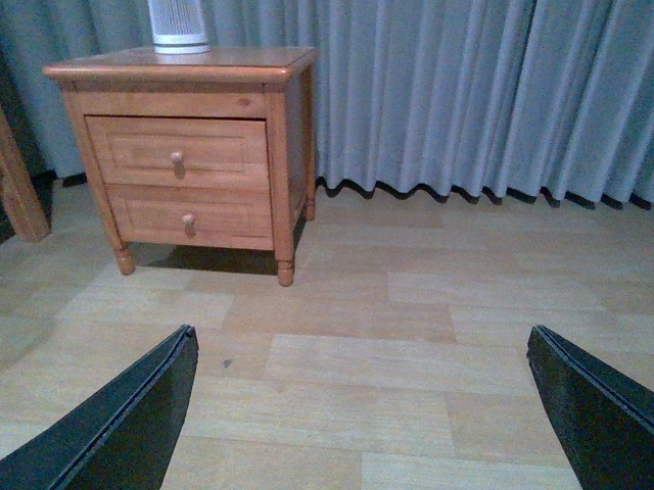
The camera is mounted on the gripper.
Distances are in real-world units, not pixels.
So how far is pixel (206, 131) from pixel (200, 17)? 0.292 meters
I'd like to know the distance between pixel (499, 195) and pixel (229, 30). 0.891 meters
Could you check which is nearer to the camera, pixel (499, 195) or pixel (229, 30)? Pixel (229, 30)
Depth estimate for pixel (505, 149), please. 1.130 meters
Depth reading at pixel (142, 329)? 0.876 meters
